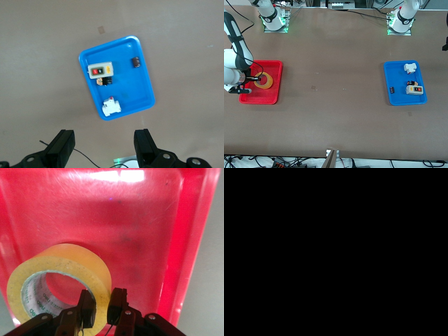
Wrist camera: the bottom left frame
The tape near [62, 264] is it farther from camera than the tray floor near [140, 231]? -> no
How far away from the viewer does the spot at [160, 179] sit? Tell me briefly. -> In this image, the depth of the spot at [160, 179] is roughly 161 mm.
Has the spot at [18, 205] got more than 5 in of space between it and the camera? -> yes
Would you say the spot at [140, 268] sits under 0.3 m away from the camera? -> yes
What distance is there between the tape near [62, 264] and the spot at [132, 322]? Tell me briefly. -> The distance separating the tape near [62, 264] and the spot at [132, 322] is roughly 77 mm.
